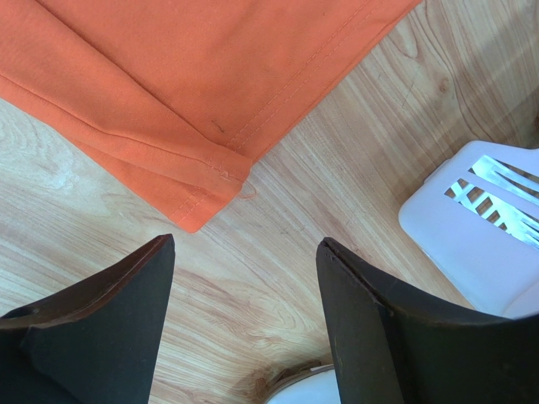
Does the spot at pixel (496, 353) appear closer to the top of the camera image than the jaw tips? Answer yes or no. no
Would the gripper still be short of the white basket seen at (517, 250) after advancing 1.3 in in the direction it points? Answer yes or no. no
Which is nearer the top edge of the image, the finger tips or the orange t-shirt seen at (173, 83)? the orange t-shirt seen at (173, 83)
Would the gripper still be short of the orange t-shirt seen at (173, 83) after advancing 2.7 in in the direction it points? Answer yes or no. yes
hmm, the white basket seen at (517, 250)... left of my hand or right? right
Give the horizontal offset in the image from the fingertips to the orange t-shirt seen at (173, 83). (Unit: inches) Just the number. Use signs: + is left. 1.5
